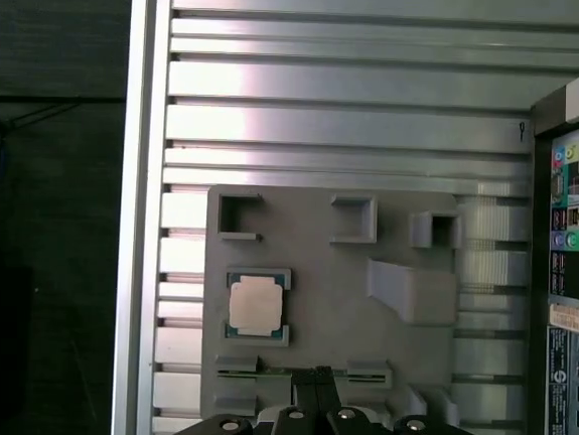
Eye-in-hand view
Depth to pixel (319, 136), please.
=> 36.0 cm.
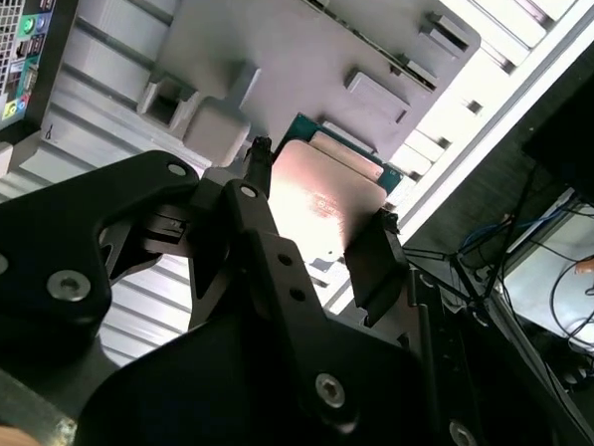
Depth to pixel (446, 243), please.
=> 145.9 cm.
